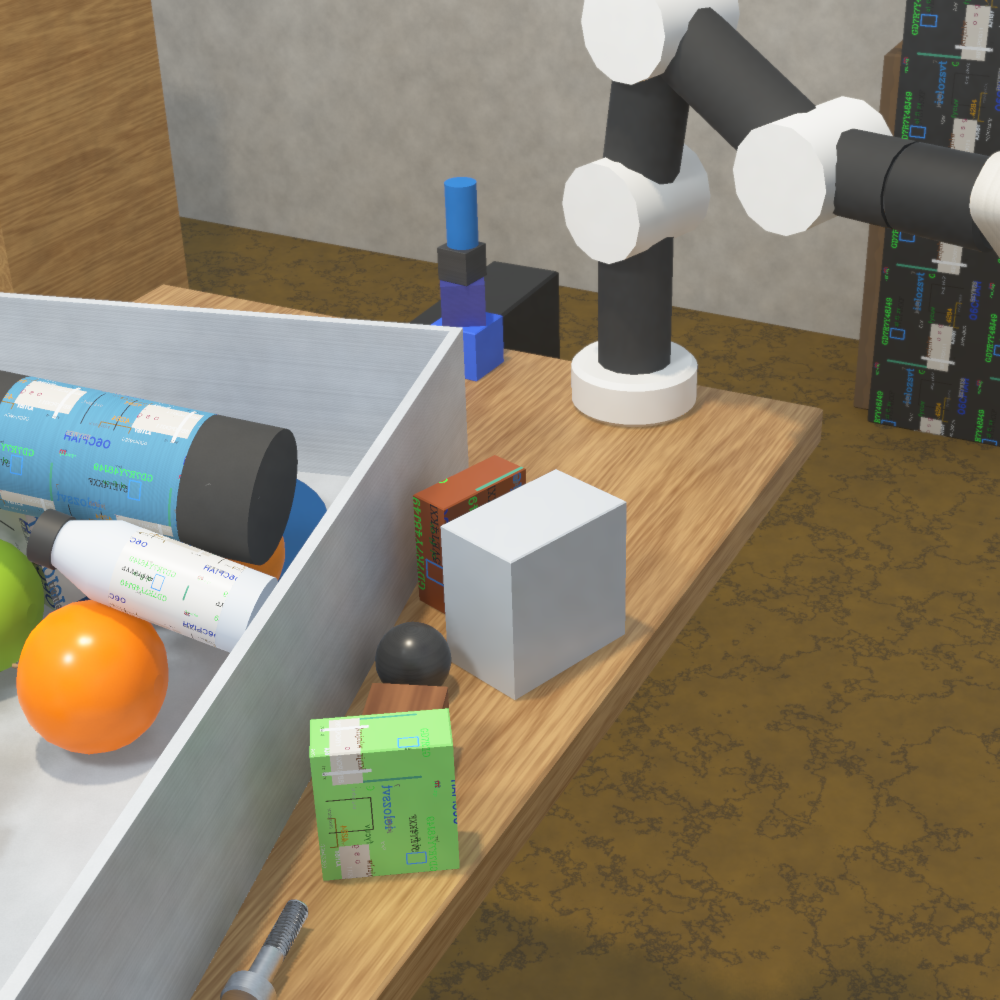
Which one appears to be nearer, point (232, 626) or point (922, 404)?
point (232, 626)

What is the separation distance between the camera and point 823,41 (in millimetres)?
3229

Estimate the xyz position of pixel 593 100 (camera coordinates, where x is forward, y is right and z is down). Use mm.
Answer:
(3537, 203, -867)

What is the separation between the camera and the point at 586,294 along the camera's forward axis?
3.742 m

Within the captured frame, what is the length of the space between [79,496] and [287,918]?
26.2cm

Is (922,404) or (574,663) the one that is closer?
(574,663)

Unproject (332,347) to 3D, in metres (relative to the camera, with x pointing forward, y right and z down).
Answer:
(1.094, -0.112, -0.102)

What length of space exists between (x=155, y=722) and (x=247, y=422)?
175 millimetres

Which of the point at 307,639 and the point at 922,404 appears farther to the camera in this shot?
the point at 922,404

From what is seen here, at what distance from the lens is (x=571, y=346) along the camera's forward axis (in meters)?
3.494

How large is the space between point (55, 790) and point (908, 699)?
1741 mm

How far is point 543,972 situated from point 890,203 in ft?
3.992

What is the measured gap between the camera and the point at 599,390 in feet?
3.913

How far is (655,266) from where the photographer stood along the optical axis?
3.803 feet

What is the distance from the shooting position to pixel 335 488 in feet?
3.698

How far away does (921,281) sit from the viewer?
2965 mm

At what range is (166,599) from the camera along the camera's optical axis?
2.737 ft
